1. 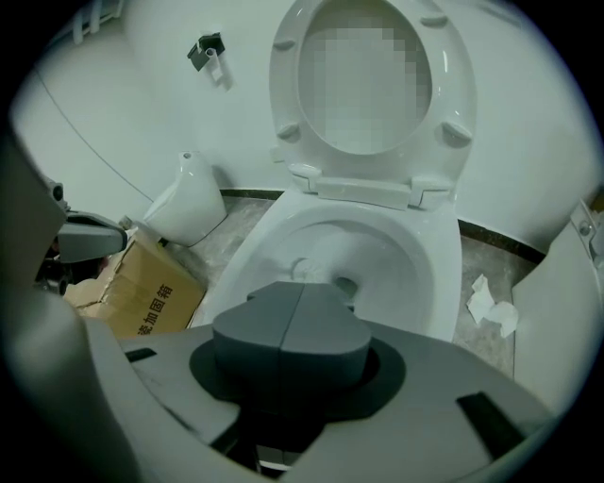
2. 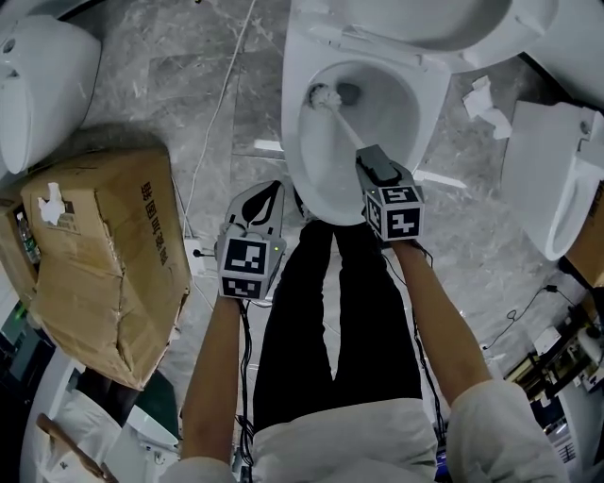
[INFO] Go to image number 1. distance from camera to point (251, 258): 9.8 in
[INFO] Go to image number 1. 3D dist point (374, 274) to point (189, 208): 44.6 in
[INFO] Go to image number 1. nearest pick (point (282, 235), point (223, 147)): point (282, 235)
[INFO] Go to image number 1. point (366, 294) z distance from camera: 13.3 in
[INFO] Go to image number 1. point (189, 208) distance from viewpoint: 32.9 in
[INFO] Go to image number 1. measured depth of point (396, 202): 8.6 in
